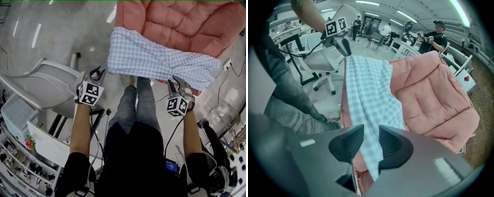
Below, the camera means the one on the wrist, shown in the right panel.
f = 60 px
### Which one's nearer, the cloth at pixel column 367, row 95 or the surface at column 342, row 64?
The cloth at pixel column 367, row 95.

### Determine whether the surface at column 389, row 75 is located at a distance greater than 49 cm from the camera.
No.

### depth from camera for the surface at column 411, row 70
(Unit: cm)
Around 33.2 cm.

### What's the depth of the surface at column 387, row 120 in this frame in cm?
Around 16.8 cm.

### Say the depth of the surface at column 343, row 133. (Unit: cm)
Around 6.5 cm.

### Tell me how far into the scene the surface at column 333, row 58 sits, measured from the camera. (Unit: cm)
Around 38.9 cm.

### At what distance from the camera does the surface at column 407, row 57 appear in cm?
Around 32.4 cm.

